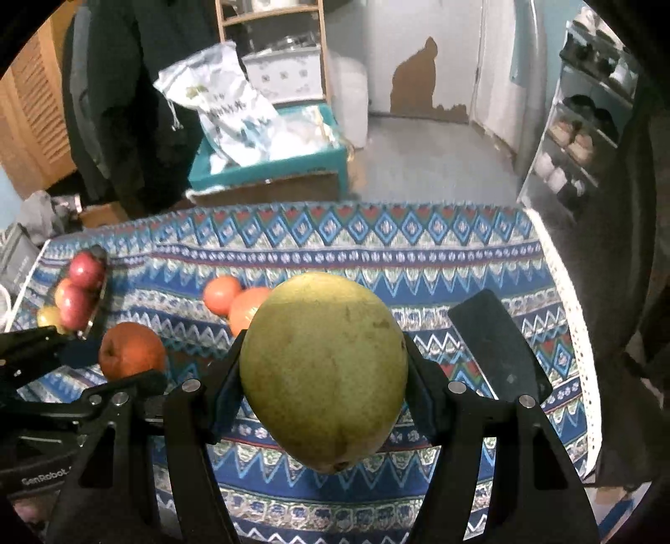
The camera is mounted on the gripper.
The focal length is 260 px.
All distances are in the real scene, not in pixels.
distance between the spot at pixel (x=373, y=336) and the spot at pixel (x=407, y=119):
170 centimeters
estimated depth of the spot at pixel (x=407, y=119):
137 centimeters
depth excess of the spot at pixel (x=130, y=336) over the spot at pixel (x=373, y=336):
3 centimeters
